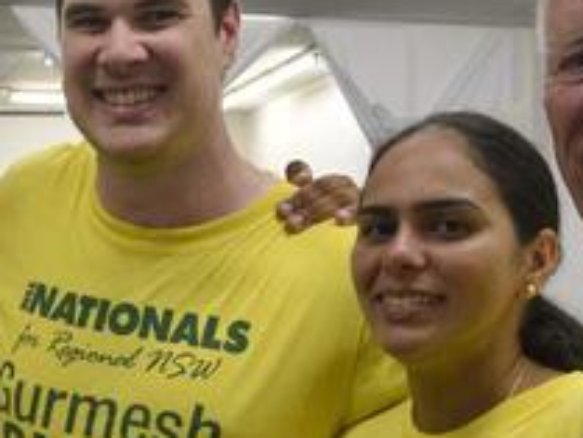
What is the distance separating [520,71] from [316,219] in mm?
9144

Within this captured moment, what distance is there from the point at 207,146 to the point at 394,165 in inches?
14.1

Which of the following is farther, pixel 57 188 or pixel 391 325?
pixel 57 188

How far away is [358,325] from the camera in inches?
87.2

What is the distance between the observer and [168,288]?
2248 mm

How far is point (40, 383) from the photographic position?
2242mm

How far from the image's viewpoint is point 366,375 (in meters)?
2.21

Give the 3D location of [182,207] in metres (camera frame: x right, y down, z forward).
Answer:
(-0.15, -0.02, 2.30)

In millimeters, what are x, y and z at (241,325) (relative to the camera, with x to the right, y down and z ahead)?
(-67, 141, 2207)

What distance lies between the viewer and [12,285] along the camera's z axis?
2.37m

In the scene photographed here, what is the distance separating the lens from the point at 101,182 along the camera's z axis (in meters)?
2.35

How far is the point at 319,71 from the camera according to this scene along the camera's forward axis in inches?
609

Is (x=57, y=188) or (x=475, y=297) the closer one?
(x=475, y=297)

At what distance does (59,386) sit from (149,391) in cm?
13

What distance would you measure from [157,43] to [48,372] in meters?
0.47

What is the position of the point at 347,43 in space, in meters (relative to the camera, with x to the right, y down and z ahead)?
(0.34, -1.11, 10.66)

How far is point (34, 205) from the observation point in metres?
2.44

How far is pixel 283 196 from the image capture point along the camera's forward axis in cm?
236

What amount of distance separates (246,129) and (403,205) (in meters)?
16.3

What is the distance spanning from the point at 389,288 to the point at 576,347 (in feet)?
0.97
